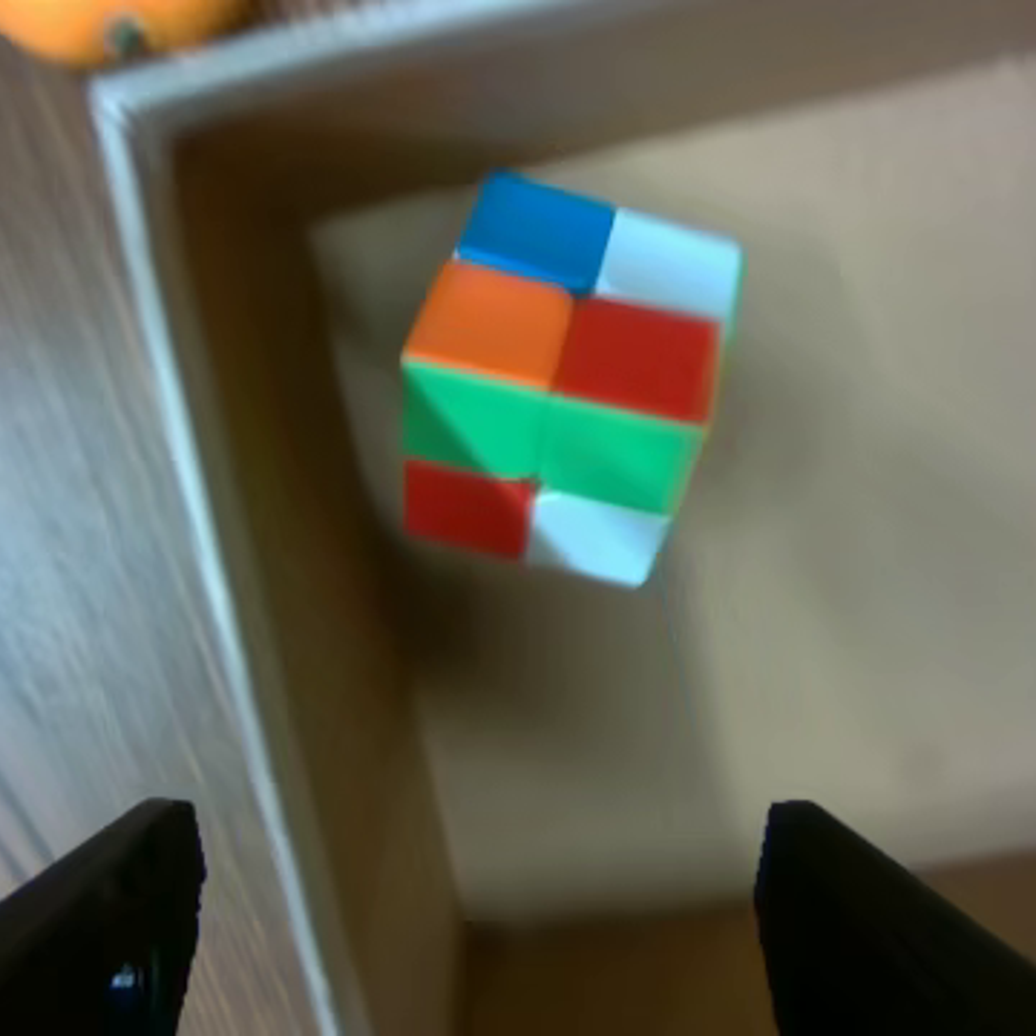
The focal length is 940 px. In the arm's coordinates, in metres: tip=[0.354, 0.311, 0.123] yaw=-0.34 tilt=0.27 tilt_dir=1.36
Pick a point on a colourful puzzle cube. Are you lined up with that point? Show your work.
Colourful puzzle cube: at (565, 378)
Spot straight below the gripper: (486, 575)
Error right in the picture: about 0.013 m
Error up in the picture: about 0.047 m
Picture right, in the arm's axes = (cos(yaw), sin(yaw)) = (cos(-0.34), sin(-0.34)) = (0.943, -0.333)
Picture up, in the arm's axes = (-sin(yaw), cos(yaw)) = (0.333, 0.943)
Move = error right * picture right + error up * picture up = 0.013 * (0.943, -0.333) + 0.047 * (0.333, 0.943) = (0.028, 0.040) m
New position = tip + move = (0.354, 0.311) + (0.028, 0.040) = (0.382, 0.351) m
Distance to move = sqrt(0.028^2 + 0.040^2) = 0.049 m
Lined up (within 0.02 m)? 0.049 >= 0.02, so no
